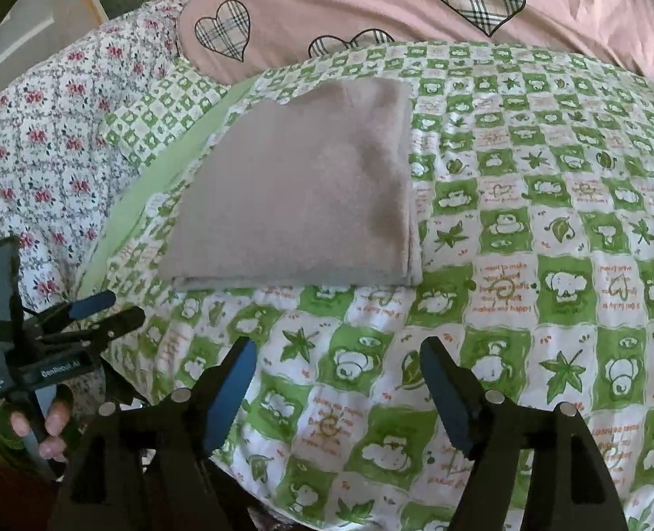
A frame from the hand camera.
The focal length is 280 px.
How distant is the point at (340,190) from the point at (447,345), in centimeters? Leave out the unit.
13.1
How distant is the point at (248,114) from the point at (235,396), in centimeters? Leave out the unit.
35.5
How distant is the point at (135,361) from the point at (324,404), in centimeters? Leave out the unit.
21.6
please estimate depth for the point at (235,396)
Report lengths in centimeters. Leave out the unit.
8.7
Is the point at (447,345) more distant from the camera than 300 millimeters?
no
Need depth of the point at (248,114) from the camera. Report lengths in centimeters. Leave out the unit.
32.7
